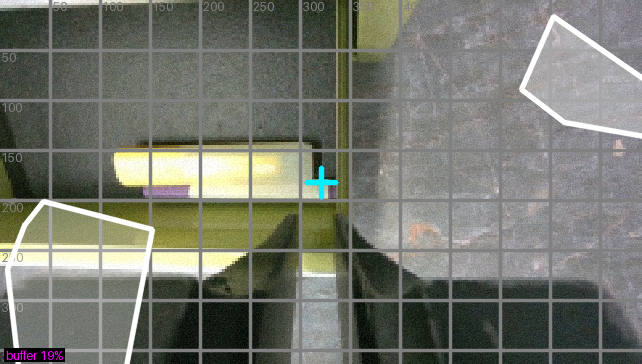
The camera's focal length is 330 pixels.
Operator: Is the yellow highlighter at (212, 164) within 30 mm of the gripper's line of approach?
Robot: nope
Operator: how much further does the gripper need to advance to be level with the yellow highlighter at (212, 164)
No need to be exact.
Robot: 45 mm.
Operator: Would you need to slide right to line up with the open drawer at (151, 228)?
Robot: nope
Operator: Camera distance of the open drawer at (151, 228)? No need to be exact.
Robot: 181 mm, roughly.
